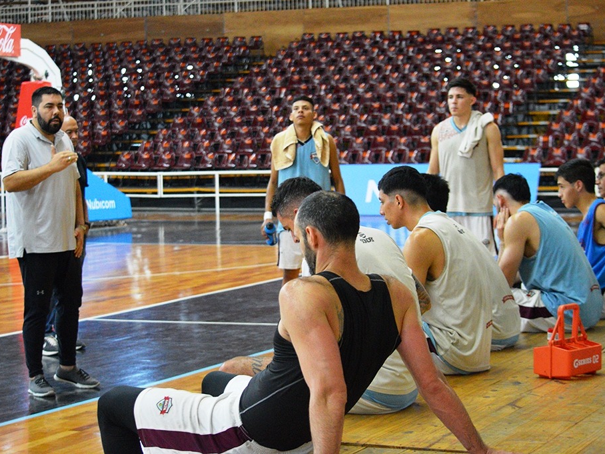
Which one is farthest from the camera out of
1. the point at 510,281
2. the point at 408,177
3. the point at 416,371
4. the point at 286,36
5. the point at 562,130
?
the point at 286,36

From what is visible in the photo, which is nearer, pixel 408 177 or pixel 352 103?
pixel 408 177

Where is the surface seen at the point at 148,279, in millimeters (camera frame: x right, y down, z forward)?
(-1608, 549, 9484)

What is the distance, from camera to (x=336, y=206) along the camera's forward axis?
2631 mm

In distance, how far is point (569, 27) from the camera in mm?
21750

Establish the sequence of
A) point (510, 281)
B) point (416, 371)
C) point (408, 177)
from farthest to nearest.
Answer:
point (510, 281) → point (408, 177) → point (416, 371)

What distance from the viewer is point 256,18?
24422 millimetres

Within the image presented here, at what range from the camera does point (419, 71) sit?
2119 centimetres

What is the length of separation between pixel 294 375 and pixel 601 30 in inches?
842

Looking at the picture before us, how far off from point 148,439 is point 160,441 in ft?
0.12

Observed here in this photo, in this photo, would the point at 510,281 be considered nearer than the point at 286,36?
Yes

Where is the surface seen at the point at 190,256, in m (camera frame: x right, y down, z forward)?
(-1.42, 0.37, 11.50)

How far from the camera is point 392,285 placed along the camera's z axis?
109 inches

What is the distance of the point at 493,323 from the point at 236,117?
1662cm

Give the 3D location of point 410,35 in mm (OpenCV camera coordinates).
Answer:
(2660, -4726, 22484)

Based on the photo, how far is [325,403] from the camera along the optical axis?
8.14ft

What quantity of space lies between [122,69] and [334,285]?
2273cm

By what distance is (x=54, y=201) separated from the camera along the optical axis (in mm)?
4965

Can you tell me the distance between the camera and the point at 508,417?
407 centimetres

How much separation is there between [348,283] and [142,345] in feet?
12.5

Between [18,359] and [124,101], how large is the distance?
18.6 meters

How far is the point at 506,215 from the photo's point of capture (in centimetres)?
615

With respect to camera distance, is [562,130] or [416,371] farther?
[562,130]
